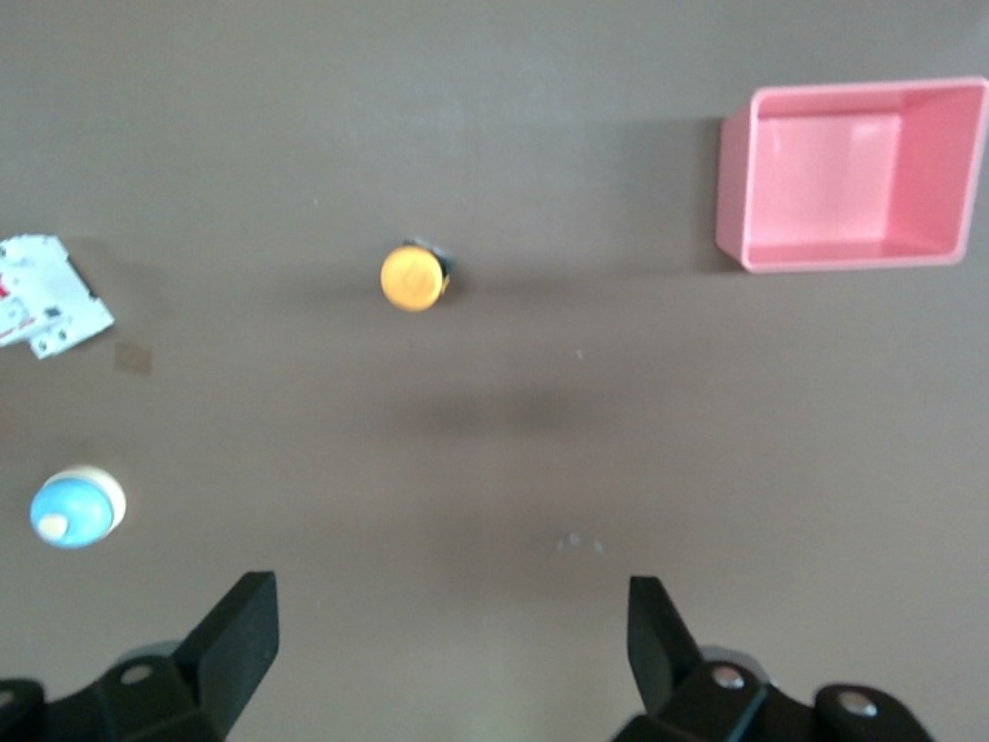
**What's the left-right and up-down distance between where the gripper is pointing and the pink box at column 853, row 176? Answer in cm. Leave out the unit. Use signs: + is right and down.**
(27.5, -17.1)

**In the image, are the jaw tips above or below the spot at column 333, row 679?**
above

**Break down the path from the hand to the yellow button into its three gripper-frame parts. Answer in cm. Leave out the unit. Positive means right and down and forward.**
(-4.1, -9.5, 22.7)

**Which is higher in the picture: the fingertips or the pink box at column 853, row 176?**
the pink box at column 853, row 176

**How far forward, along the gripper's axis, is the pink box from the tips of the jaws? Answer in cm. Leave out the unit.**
29.1

